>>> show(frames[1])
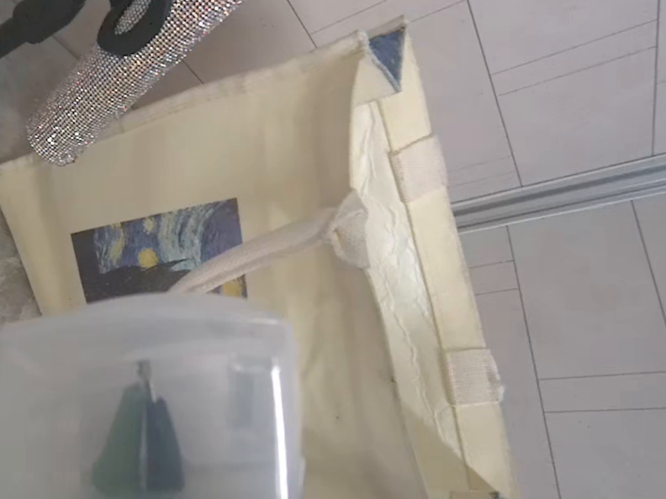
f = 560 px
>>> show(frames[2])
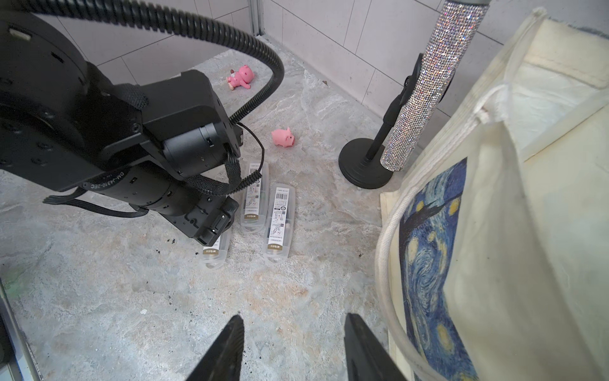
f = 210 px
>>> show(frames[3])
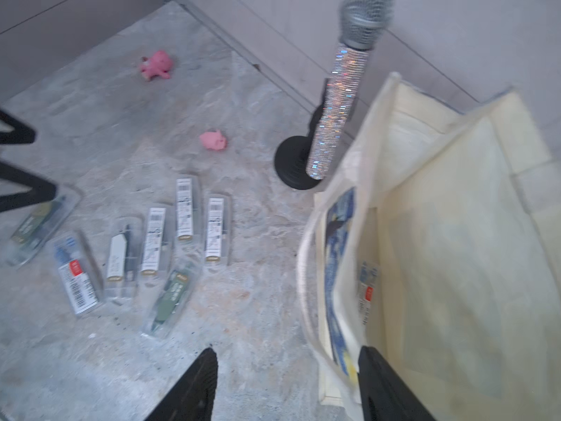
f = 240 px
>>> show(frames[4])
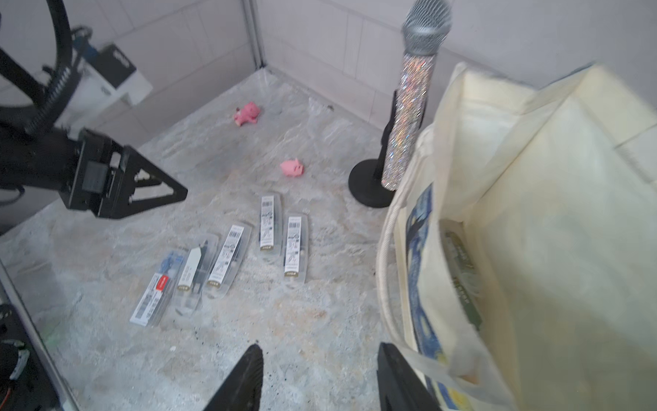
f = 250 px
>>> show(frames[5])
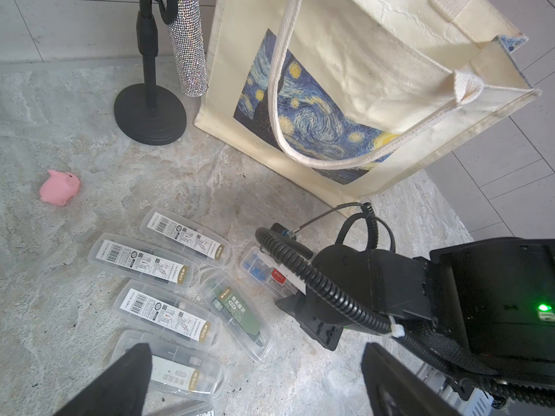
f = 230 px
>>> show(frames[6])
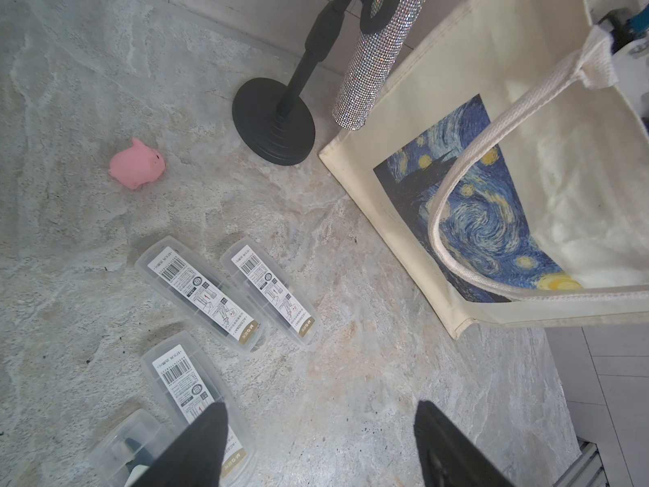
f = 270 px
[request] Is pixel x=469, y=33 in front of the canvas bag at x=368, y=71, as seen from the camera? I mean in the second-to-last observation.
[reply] No
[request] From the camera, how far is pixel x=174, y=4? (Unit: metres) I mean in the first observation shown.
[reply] Roughly 0.276m
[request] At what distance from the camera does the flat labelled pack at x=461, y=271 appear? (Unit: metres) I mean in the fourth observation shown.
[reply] Roughly 0.416m
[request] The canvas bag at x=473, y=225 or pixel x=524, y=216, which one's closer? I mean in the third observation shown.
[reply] Pixel x=524, y=216
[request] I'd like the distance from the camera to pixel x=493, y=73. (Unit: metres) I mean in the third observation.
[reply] Roughly 0.329m
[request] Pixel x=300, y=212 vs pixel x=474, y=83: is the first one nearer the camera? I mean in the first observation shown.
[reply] Yes
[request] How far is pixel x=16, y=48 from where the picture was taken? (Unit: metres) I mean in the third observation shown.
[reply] Roughly 0.494m
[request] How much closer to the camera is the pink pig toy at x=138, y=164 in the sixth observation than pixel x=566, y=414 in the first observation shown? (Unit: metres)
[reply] 0.547m
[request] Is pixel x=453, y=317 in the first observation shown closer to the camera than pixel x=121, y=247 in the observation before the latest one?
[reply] No
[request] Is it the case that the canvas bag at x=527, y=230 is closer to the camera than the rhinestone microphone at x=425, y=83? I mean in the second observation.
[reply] Yes
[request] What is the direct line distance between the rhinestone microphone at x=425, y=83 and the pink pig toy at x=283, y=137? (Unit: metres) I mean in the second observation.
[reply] Roughly 0.275m
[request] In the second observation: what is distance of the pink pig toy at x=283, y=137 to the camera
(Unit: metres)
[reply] Roughly 0.455m
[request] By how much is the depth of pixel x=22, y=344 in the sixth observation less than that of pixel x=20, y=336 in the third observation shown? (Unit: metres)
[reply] 0.163m
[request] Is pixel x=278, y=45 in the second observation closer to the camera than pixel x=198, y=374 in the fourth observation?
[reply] No
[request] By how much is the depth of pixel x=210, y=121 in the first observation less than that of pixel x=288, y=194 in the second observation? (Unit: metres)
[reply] 0.069m
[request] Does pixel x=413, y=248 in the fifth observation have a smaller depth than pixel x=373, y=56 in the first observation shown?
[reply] No
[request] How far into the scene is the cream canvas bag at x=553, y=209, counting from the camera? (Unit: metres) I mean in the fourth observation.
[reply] Roughly 0.292m
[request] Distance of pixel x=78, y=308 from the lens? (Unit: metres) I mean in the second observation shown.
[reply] Roughly 0.314m
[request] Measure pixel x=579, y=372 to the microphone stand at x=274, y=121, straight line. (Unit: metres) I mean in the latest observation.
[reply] Roughly 0.794m
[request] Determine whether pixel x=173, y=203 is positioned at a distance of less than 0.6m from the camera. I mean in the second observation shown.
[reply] Yes
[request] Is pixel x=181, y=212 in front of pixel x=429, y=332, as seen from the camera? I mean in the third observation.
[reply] No
